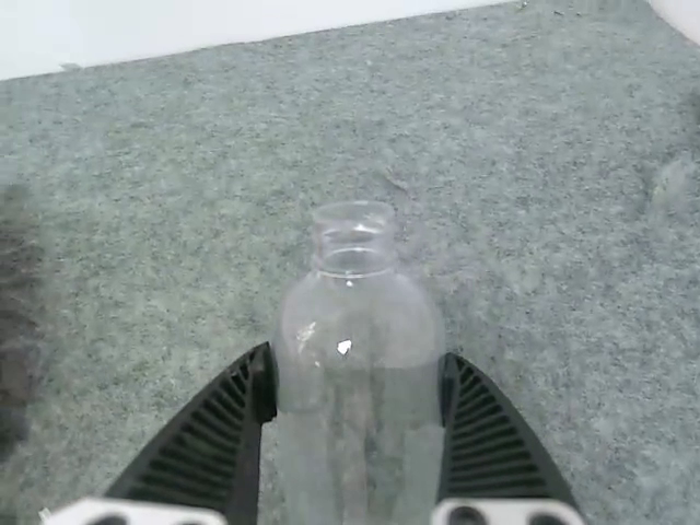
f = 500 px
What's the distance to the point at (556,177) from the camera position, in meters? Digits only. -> 0.272
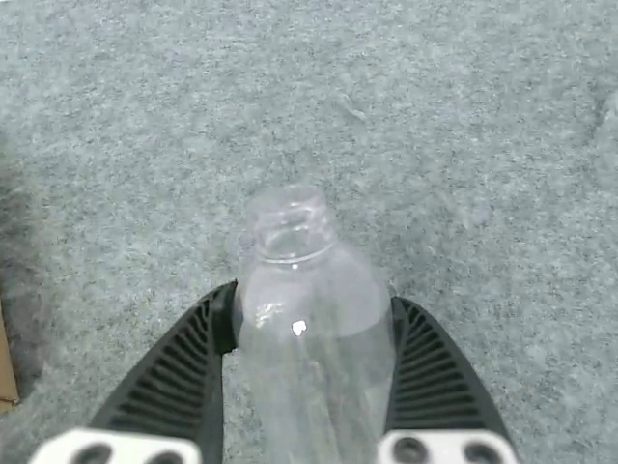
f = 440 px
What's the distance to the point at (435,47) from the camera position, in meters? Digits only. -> 0.284
